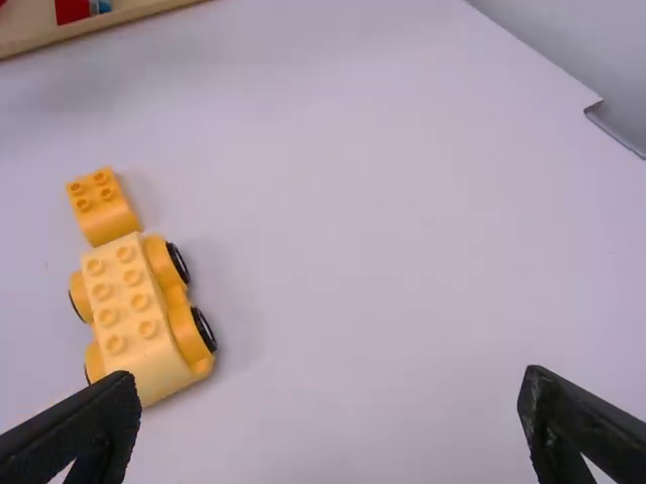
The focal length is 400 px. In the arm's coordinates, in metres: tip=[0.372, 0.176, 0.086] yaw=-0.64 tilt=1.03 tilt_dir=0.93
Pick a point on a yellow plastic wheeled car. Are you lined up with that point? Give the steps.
Yellow plastic wheeled car: pixel (132, 309)
Where the gripper would land, going straight down: (331, 449)
Gap right in the image ≈ -0.098 m
Gap up in the image ≈ 0.059 m
Image right, in the arm's axes = (cos(yaw), sin(yaw)) = (cos(-0.64), sin(-0.64)) = (0.802, -0.597)
Image up, in the arm's axes = (-sin(yaw), cos(yaw)) = (0.597, 0.802)
Move = gap right · image right + gap up · image up = -0.098 · (0.802, -0.597) + 0.059 · (0.597, 0.802) = (-0.043, 0.106) m
Target = tip + move = (0.372, 0.176) + (-0.043, 0.106) = (0.329, 0.282) m
Length of the move = √((-0.043)² + 0.106²) = 0.114 m
Lined up (within 0.02 m)? 0.114 ≥ 0.02, so no
